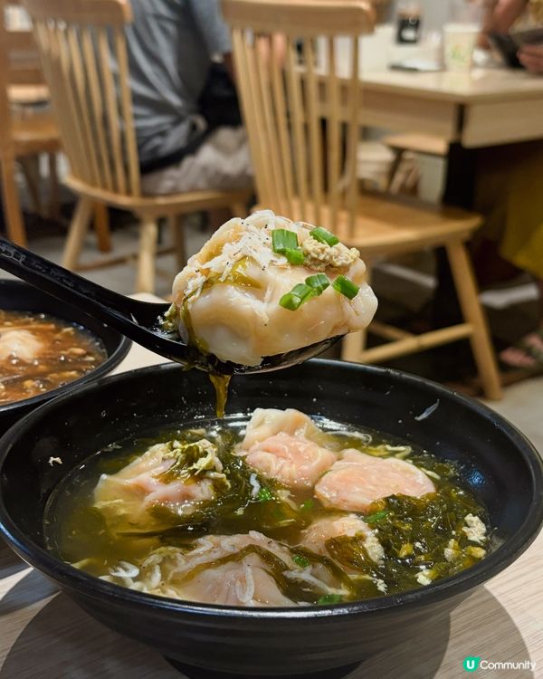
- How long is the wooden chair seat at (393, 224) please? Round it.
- 0.4m
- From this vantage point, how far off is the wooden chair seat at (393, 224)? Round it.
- 2.3m
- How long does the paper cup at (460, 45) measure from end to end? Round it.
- 0.1m
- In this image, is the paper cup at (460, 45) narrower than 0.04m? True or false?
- false
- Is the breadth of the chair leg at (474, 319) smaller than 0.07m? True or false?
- true
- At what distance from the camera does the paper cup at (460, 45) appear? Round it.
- 2.5m
